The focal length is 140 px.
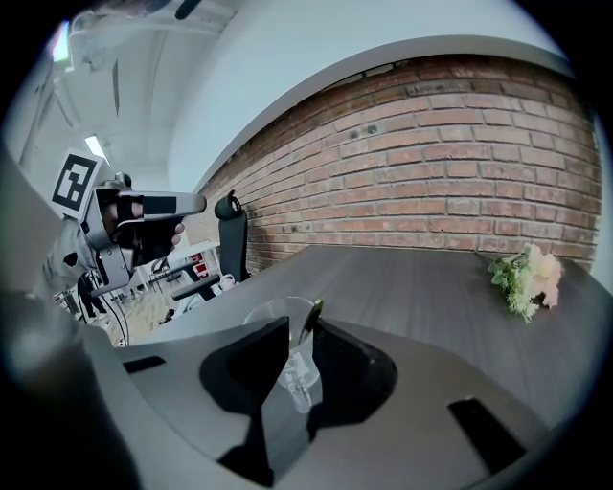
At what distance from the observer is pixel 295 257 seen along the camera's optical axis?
58.7 centimetres

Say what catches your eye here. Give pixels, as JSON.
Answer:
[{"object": "spoon", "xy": [313, 319]}]

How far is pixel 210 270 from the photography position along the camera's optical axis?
4.650ft

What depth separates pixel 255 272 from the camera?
1219 mm

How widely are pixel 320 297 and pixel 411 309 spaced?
188mm

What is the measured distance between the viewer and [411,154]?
0.36 metres

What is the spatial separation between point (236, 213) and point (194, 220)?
195.4cm

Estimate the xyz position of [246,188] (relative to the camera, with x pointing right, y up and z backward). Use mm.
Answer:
(-415, 409, -932)

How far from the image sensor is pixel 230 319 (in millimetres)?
281

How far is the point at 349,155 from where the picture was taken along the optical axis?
1.597 feet

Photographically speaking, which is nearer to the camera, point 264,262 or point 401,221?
point 401,221

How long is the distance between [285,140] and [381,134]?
452mm

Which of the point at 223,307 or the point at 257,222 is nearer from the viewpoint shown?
the point at 223,307

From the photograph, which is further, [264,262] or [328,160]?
[264,262]

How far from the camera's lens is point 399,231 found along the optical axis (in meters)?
0.47

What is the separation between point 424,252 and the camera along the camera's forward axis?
0.41 metres

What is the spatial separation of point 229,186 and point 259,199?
427mm

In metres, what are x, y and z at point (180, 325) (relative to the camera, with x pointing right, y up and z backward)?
(-0.304, -0.193, -0.259)
